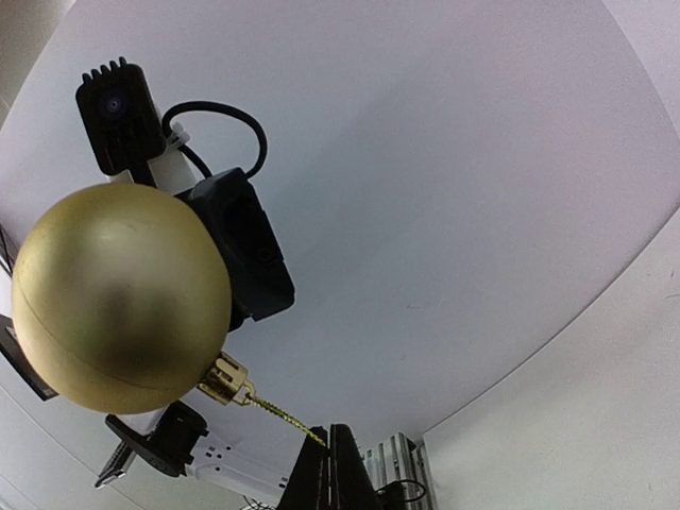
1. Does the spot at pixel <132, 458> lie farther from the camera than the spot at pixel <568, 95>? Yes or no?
yes
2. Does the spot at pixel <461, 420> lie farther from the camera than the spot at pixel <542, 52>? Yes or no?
yes
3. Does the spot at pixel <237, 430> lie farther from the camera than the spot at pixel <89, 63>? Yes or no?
yes
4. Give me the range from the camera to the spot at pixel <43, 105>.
Roughly 17.4 inches.
